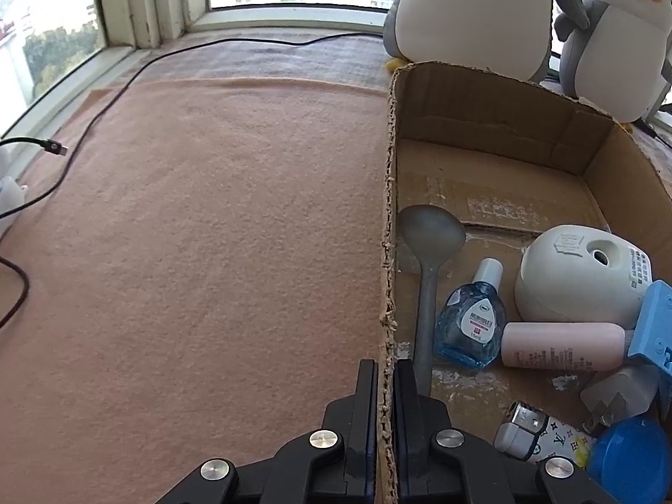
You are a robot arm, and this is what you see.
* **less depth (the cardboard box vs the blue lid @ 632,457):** blue lid
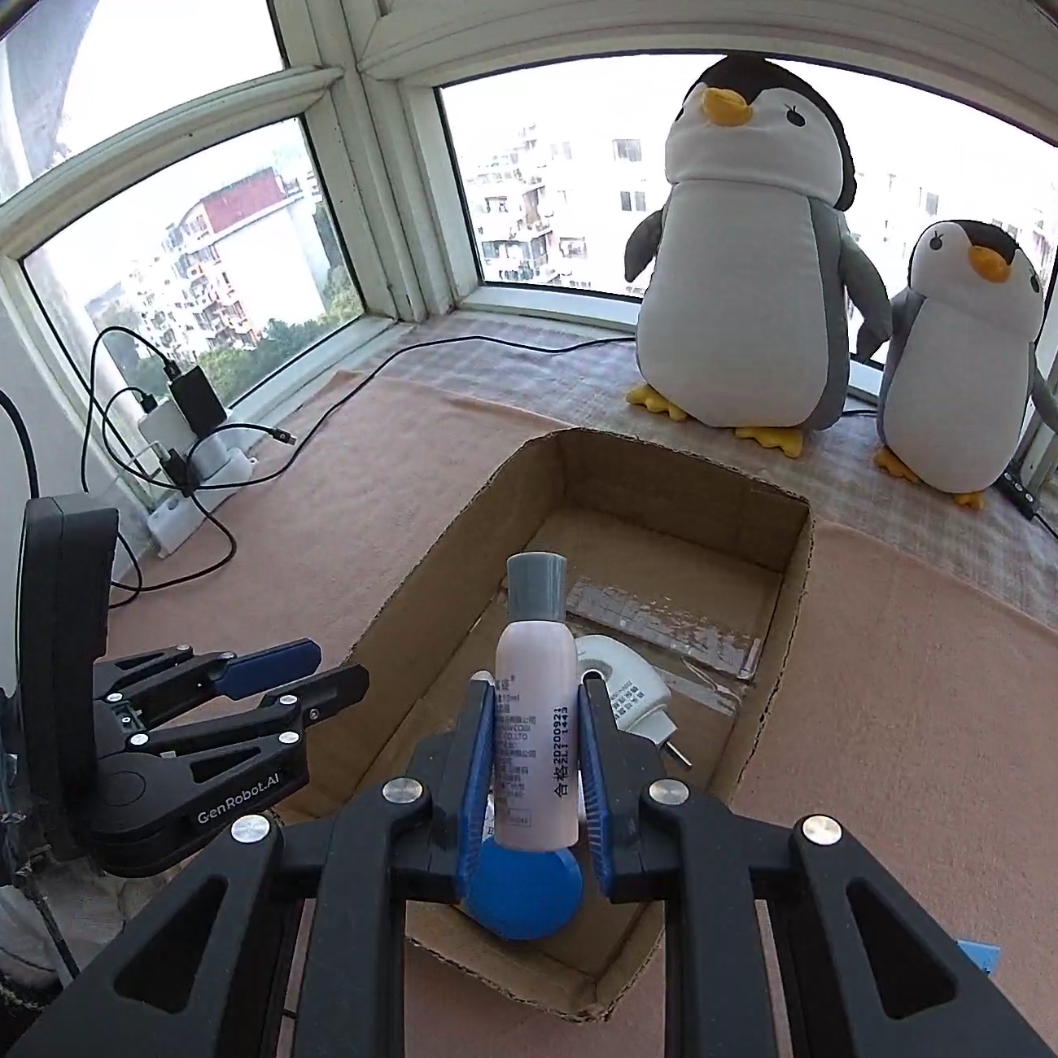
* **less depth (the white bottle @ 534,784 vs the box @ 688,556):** white bottle
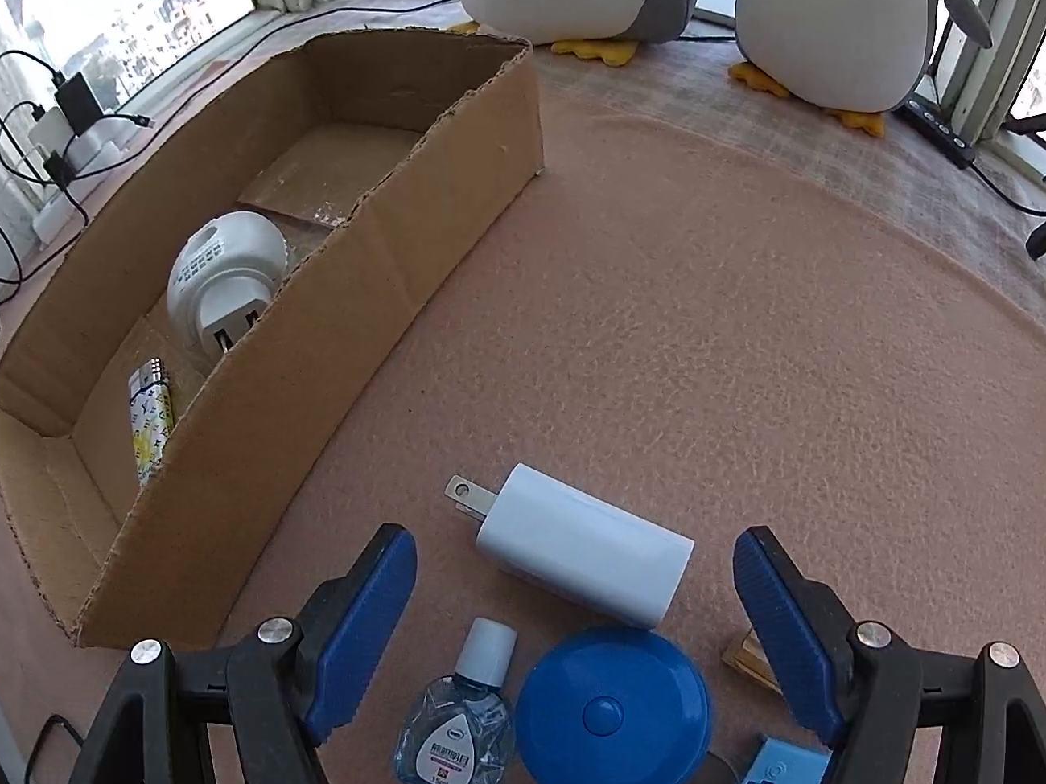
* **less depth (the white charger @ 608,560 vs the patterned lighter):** white charger
